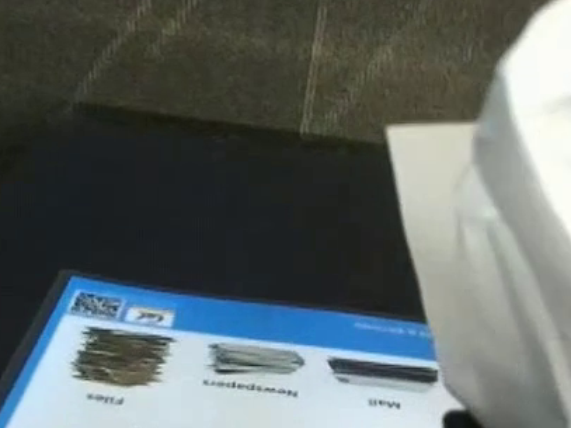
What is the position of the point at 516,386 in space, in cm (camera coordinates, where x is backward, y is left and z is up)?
(-13.8, -3.2, -2.4)

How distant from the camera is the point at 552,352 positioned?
0.441 ft

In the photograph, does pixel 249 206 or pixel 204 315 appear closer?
pixel 204 315

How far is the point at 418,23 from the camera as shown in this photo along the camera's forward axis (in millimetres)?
989

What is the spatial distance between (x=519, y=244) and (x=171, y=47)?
0.897 meters

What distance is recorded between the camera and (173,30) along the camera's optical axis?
1003mm

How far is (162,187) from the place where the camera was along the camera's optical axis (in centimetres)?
79.5

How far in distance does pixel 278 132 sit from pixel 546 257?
87.9 centimetres

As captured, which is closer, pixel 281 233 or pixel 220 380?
pixel 220 380

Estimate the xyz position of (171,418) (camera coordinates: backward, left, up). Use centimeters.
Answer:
(-47.1, 5.3, -9.5)

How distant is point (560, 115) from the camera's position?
0.445 ft

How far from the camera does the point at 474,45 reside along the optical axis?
99.3 centimetres

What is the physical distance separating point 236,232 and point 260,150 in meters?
0.219

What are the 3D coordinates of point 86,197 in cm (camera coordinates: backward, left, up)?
(-75.2, 14.3, 1.1)

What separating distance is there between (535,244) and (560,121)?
0.016m

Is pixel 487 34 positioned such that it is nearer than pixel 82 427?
No

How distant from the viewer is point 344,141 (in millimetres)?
1002

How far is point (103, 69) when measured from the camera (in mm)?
1020

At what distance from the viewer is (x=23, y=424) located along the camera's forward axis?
0.451 metres

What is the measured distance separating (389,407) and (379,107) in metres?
0.550

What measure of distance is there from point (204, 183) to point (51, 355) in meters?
0.320

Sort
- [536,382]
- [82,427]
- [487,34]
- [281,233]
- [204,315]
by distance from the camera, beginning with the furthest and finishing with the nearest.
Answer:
[487,34]
[281,233]
[204,315]
[82,427]
[536,382]

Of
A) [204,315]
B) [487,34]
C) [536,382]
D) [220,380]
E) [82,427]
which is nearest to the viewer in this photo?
[536,382]
